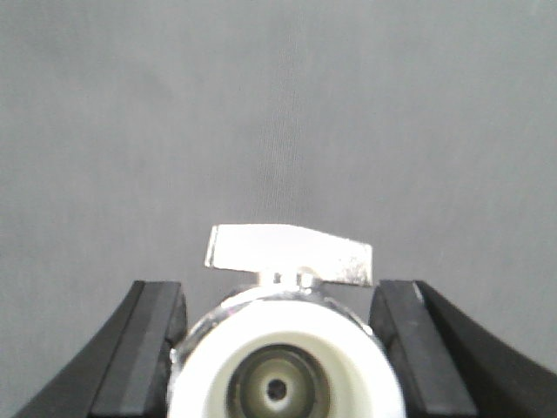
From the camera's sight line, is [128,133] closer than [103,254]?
No

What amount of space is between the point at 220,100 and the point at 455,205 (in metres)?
0.30

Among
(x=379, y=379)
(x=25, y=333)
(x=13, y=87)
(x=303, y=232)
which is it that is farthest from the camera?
(x=13, y=87)

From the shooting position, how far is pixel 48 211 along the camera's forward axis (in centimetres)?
43.8

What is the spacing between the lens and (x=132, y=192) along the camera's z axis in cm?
45.8

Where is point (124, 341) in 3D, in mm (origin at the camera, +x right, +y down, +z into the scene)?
(-32, 31, 90)

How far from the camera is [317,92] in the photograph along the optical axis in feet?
1.82

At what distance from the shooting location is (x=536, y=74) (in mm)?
589

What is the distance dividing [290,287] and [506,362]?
49mm

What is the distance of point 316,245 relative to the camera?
0.443ft

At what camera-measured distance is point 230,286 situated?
40.3 centimetres

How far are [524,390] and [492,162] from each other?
1.595ft

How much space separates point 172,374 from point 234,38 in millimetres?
474

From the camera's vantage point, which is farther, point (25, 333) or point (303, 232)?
point (25, 333)

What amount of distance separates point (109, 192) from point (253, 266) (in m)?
0.38

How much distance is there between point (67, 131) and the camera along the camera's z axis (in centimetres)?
50.2

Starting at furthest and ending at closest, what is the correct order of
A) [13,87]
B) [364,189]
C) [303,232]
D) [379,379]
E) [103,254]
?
[13,87]
[364,189]
[103,254]
[303,232]
[379,379]

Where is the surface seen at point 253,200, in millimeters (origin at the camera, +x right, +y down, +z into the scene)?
(-26, 6, 459)

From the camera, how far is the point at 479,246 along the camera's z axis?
437mm

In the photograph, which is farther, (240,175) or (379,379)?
(240,175)

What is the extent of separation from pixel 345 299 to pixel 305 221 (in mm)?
100

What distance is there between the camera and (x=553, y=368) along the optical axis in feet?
1.21

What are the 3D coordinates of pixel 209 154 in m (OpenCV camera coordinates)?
(-0.079, -0.046, 0.493)
